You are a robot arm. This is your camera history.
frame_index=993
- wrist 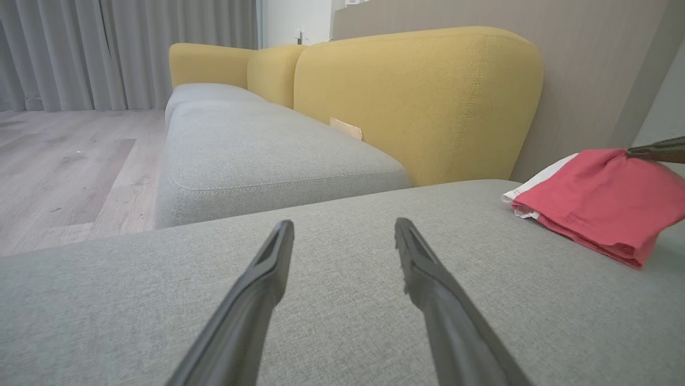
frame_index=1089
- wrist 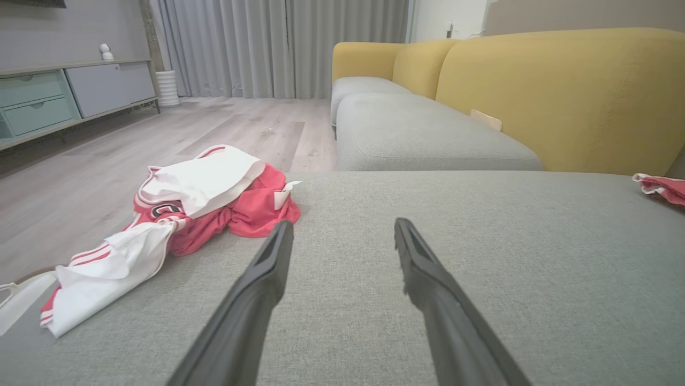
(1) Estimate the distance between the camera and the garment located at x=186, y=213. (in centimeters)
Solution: 28.1 centimeters
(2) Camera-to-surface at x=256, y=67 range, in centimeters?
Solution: 341.9 centimeters
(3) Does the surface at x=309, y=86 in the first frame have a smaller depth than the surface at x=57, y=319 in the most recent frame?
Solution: No
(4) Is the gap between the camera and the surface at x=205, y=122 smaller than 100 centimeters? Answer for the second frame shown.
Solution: No
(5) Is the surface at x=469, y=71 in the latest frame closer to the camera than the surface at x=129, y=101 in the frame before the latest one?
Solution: Yes
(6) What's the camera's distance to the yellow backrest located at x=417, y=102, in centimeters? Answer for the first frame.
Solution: 68.3 centimeters
